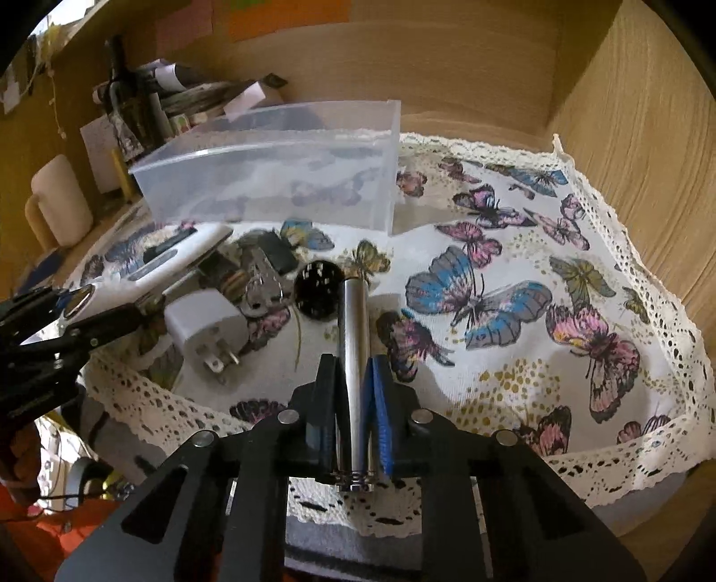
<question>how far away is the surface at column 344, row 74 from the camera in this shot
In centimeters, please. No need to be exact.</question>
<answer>32 centimeters</answer>
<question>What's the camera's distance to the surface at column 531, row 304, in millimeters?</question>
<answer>136 millimeters</answer>
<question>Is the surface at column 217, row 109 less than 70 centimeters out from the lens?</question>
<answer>yep</answer>
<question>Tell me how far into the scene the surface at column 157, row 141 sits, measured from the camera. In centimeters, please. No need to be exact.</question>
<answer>29 centimeters</answer>
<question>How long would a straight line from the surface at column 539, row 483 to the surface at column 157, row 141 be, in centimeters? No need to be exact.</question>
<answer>51 centimeters</answer>
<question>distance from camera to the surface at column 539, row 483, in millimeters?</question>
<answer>46 millimeters</answer>
